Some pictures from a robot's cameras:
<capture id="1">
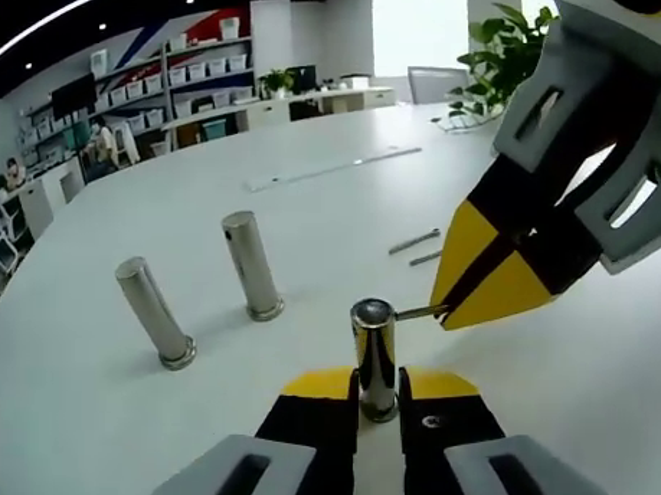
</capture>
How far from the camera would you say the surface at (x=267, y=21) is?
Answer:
4.21 m.
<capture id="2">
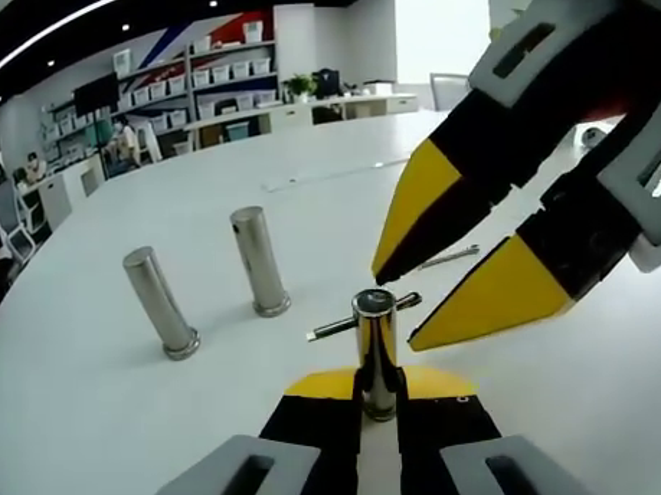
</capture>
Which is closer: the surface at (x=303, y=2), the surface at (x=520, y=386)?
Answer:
The surface at (x=520, y=386).
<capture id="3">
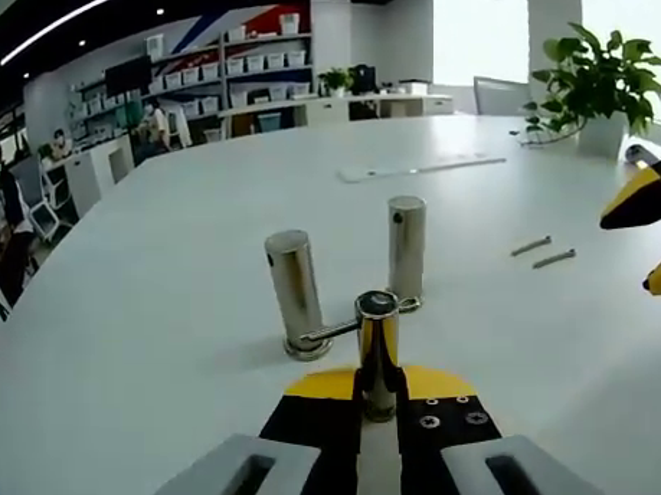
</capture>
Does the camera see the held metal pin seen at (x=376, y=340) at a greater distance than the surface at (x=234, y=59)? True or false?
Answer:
False.
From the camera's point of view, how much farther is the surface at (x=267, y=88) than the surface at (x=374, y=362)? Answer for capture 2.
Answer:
4.43 m.
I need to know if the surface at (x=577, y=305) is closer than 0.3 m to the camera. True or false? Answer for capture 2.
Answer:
True.
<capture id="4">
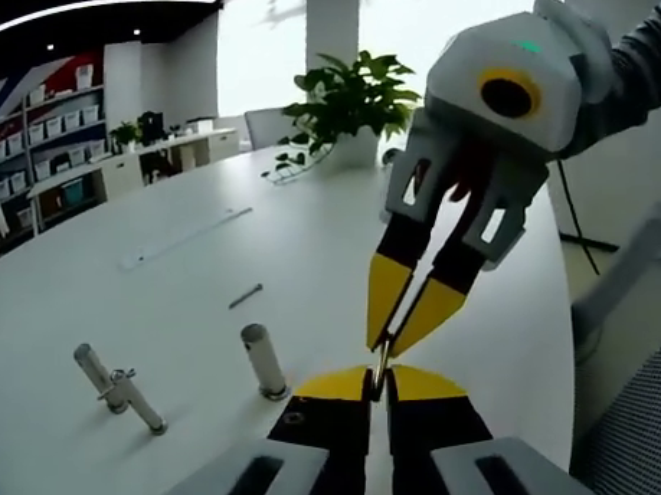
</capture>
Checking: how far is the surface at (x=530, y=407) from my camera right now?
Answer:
0.17 m.
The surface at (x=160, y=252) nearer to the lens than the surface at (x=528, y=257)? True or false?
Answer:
False.
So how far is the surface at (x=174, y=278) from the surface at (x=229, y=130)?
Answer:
3.24 m.
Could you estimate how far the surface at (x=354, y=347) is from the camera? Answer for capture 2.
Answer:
0.15 m.
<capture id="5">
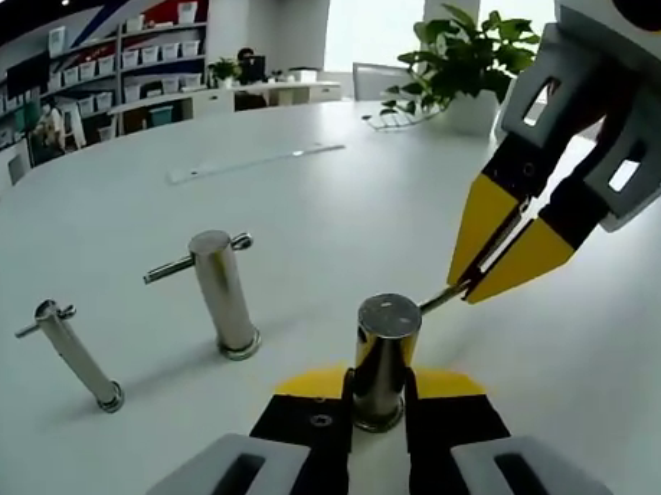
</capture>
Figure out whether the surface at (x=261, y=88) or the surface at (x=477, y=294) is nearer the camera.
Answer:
The surface at (x=477, y=294).
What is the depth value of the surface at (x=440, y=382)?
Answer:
0.09 m.
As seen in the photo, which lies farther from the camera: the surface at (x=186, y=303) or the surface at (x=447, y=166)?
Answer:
The surface at (x=447, y=166).
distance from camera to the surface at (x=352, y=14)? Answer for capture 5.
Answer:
3.16 m.
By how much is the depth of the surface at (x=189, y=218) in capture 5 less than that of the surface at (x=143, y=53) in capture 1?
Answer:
3.43 m.
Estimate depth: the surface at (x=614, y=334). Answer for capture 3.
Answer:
0.12 m.
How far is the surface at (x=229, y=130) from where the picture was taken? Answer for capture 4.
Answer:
3.17 m.
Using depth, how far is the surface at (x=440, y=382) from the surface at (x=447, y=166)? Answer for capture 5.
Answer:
0.42 m.
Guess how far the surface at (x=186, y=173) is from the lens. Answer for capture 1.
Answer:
0.55 m.
